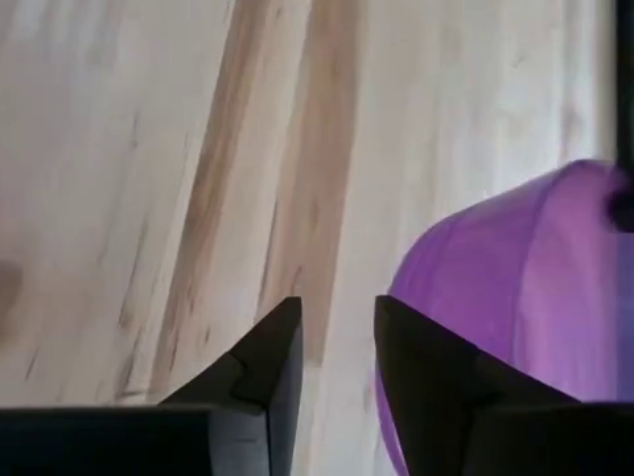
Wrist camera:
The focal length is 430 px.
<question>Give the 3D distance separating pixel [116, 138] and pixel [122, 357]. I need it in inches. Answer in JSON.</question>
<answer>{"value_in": 3.8}</answer>
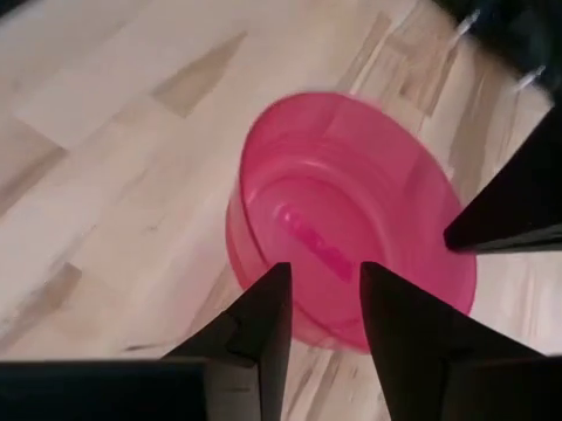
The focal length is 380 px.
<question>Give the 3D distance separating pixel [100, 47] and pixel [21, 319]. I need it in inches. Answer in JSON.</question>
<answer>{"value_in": 7.7}</answer>
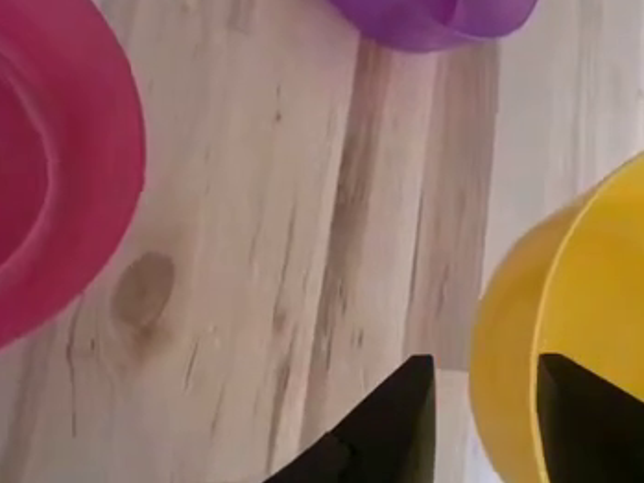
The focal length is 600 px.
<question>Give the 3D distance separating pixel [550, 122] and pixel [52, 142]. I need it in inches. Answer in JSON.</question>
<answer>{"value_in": 10.0}</answer>
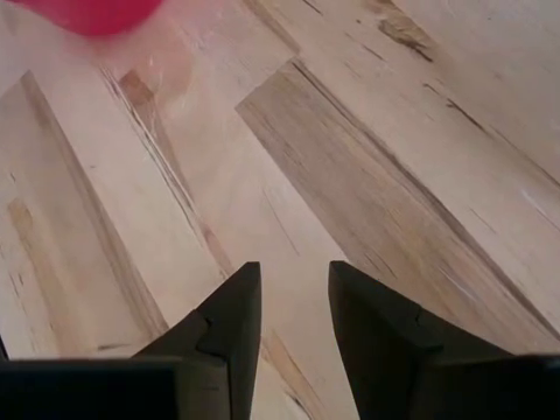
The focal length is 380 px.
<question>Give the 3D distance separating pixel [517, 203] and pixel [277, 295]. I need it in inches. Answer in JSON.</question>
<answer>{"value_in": 4.1}</answer>
